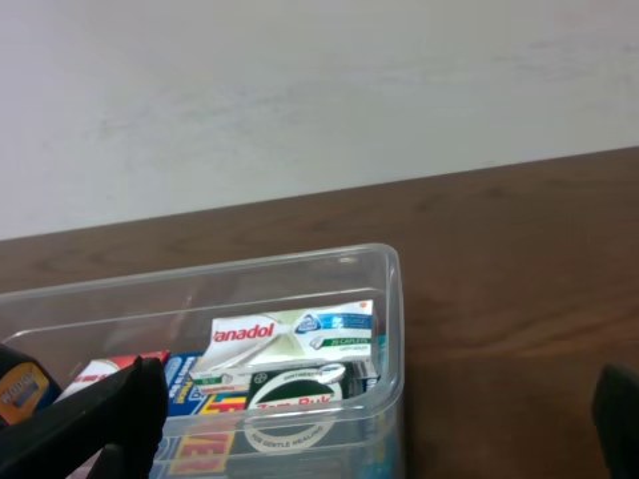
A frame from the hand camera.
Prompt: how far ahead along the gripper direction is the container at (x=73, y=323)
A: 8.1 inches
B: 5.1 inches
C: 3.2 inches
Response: A

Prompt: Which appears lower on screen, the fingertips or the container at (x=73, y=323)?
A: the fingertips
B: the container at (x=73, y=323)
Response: A

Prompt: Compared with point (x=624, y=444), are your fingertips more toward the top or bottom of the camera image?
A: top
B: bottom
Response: A

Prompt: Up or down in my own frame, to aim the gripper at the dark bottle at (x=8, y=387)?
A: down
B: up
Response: A

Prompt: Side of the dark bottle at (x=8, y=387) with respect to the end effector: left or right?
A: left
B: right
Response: A

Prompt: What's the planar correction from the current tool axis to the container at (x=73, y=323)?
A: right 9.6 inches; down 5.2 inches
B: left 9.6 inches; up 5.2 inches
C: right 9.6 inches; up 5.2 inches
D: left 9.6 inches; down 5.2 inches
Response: D

